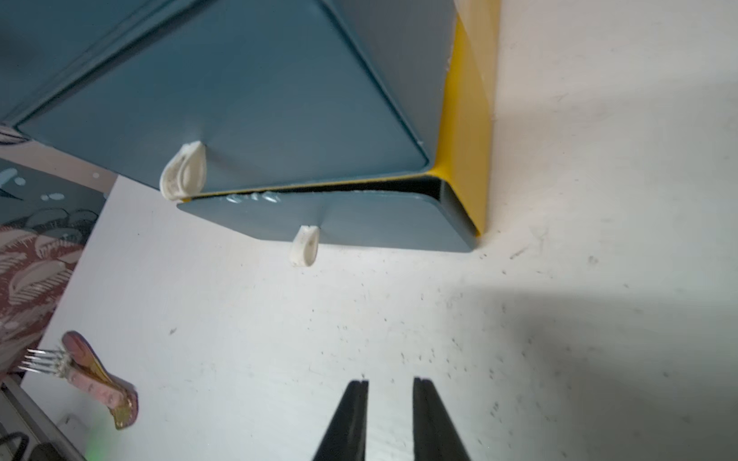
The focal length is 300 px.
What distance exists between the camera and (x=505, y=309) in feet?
0.495

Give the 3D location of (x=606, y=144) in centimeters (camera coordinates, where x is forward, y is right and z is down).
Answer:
(15.1, 12.4, -4.2)

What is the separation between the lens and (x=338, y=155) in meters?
0.103

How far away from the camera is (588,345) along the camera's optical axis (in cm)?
13.0

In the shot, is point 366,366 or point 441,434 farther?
point 366,366

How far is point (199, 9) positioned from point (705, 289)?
190 millimetres

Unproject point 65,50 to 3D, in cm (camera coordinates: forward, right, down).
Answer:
(8.4, -8.1, -4.5)

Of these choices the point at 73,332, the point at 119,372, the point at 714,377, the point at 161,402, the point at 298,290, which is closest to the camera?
the point at 714,377

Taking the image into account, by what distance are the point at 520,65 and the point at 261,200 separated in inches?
7.06

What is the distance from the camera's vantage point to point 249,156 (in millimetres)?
117

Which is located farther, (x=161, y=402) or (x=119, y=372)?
(x=119, y=372)

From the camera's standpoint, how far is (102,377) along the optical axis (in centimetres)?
32.5

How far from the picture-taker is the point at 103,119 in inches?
4.43

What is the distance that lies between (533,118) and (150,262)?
1.310ft

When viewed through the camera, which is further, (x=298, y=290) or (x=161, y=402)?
(x=161, y=402)

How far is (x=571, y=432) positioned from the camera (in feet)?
0.408

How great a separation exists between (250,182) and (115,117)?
0.161 ft

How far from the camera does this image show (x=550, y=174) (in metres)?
0.160

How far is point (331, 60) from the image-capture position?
67 millimetres

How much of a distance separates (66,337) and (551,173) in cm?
55.4

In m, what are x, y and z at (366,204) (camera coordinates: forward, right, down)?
(0.131, 0.000, -0.011)

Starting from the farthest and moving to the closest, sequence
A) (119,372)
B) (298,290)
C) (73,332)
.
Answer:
(73,332) > (119,372) > (298,290)

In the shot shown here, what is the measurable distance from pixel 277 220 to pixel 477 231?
0.115 m
